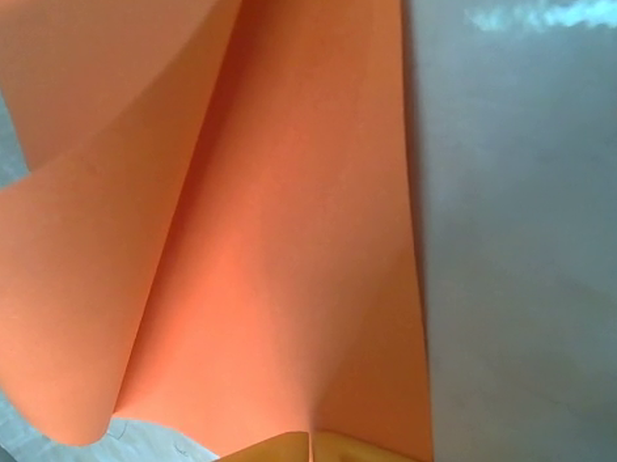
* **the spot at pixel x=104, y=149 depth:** 8cm
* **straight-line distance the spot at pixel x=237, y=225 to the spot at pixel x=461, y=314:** 4cm
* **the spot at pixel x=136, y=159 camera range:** 8cm
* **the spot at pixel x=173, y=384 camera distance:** 12cm
